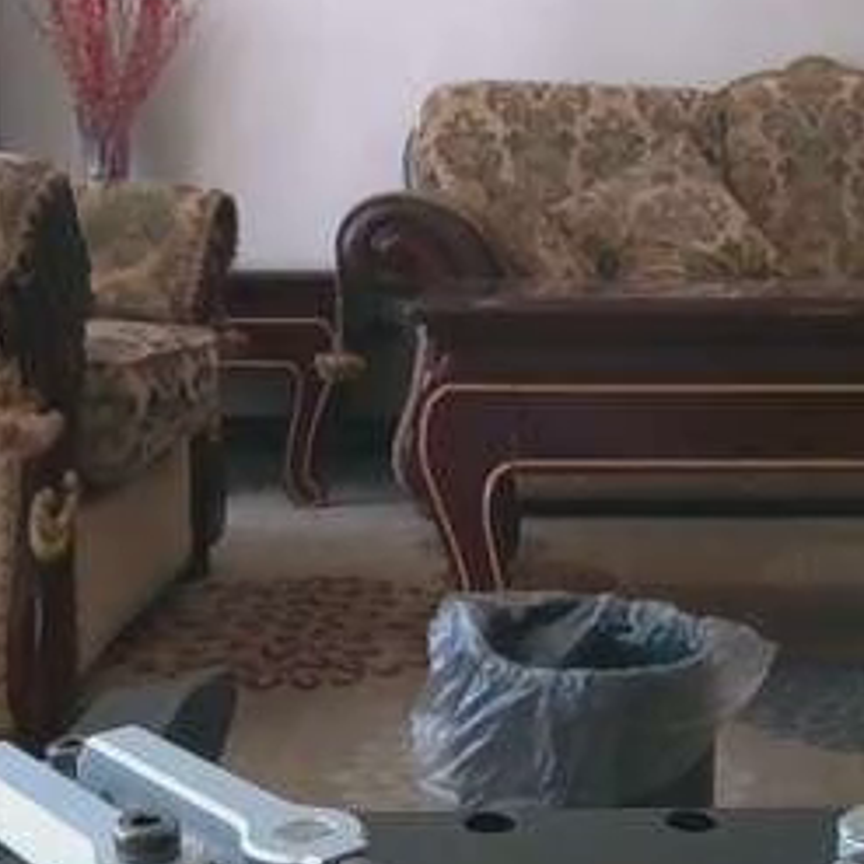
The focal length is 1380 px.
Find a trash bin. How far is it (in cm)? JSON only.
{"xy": [557, 697], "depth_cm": 102.1}
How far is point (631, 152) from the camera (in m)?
3.348
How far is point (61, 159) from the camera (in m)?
3.550
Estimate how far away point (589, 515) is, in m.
2.864
